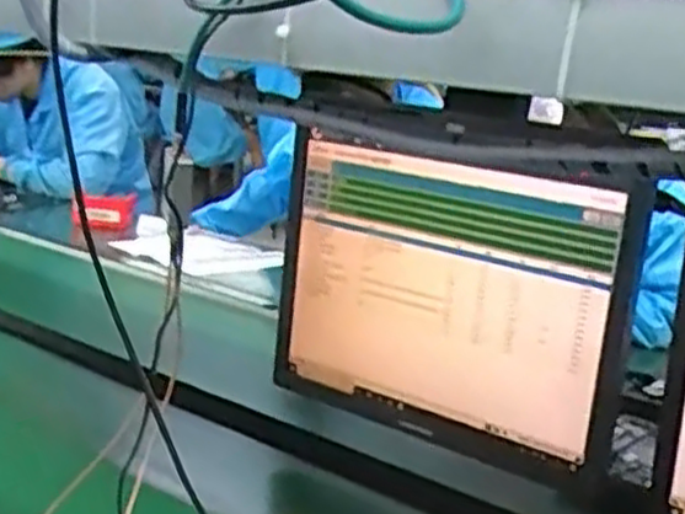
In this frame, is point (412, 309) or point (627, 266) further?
point (412, 309)

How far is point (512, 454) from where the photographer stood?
832 mm

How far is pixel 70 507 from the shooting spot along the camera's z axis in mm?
765

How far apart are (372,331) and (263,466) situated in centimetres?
17.5

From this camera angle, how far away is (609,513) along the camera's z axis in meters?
0.791

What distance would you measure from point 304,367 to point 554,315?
10.73 inches

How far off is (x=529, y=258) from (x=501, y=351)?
0.087 meters

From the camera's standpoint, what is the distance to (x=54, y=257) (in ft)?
4.963

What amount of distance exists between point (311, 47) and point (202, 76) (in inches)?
2.81

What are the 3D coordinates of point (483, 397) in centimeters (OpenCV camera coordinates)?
(12.5, 12.5, 82.5)

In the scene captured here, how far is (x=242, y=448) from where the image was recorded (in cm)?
92.2

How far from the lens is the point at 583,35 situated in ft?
1.371

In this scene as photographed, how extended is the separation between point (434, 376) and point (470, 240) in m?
0.131

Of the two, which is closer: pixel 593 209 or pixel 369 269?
pixel 593 209

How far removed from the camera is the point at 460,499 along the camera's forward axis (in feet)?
2.968

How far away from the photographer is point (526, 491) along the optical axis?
880 millimetres

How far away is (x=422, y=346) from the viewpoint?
865 millimetres

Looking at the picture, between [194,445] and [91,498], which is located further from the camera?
[194,445]

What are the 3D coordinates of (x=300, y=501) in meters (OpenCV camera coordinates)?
(-0.042, 0.243, 0.928)

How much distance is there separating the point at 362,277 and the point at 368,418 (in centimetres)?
13.7

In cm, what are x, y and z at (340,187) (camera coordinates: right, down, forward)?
(-0.2, -6.4, 86.3)
